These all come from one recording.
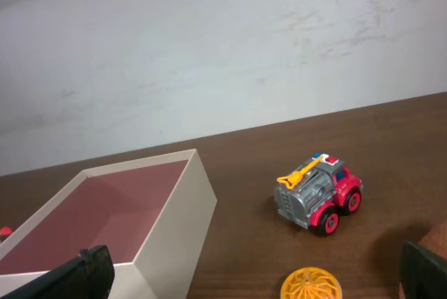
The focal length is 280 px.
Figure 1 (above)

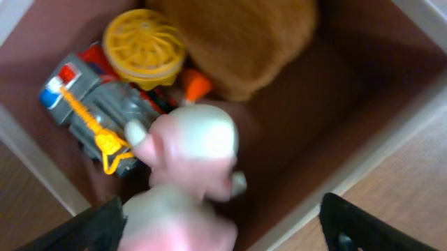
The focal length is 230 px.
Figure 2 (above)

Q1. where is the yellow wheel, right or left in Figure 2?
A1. Left.

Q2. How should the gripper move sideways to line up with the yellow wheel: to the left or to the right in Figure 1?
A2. Right.

